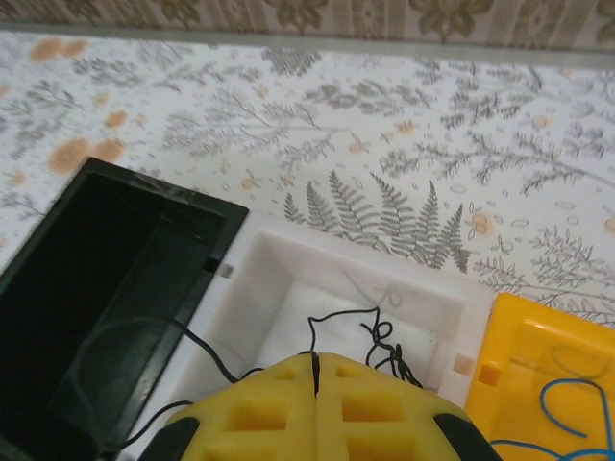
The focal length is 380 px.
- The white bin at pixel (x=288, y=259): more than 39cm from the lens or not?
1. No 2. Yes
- 1
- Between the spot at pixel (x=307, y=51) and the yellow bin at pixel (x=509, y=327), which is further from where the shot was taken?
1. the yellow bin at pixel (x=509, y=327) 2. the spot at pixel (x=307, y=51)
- 2
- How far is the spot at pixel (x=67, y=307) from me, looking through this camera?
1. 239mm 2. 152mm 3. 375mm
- 1
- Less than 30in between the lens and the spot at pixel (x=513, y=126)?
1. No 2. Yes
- 2
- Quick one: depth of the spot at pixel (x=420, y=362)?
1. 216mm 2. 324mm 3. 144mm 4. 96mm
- 1
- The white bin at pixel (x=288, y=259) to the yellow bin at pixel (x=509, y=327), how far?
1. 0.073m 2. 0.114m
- 2
